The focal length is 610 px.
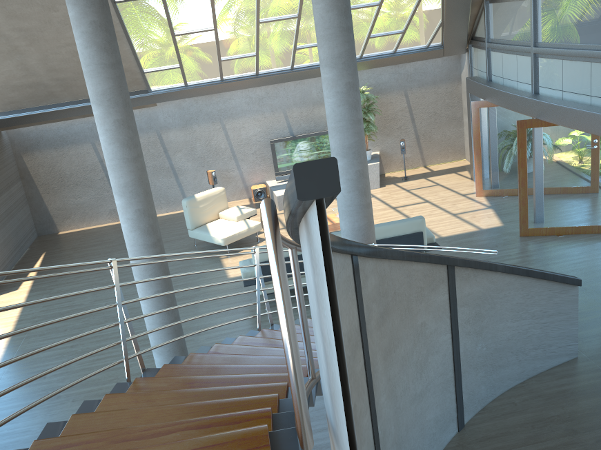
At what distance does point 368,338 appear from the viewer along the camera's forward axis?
4082mm

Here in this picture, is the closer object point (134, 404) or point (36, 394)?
point (134, 404)

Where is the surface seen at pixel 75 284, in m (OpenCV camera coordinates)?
(-4.11, 1.10, 11.15)

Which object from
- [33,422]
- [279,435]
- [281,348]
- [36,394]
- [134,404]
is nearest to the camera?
[279,435]

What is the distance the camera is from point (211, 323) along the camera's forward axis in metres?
8.88

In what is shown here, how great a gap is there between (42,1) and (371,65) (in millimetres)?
7051

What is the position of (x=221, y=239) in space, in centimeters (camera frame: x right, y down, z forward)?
(-147, 27, 1132)

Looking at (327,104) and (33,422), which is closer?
(327,104)

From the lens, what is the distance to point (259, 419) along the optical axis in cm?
236

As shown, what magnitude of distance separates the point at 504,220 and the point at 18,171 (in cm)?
1069

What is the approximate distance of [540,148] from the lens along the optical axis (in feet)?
32.2

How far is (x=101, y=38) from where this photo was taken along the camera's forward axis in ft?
18.8

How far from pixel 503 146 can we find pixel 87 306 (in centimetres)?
839

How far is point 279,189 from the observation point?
560 inches

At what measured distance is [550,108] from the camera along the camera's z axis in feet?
29.9

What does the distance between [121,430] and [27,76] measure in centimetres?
1055

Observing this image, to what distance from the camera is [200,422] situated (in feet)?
7.87

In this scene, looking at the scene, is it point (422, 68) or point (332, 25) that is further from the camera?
point (422, 68)

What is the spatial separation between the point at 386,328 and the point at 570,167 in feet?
21.9

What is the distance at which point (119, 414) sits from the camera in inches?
108

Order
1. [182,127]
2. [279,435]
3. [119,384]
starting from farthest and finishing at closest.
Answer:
[182,127], [119,384], [279,435]

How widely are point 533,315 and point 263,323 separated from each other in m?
3.75

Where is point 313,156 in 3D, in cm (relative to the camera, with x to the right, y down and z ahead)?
(32, -164, 1471)
